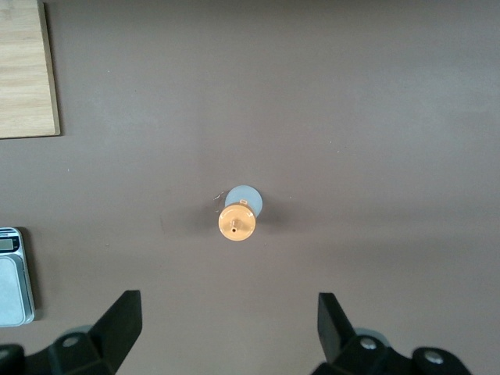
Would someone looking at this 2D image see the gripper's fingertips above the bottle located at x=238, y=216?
no
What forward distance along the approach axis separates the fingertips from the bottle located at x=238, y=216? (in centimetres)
26.6 centimetres
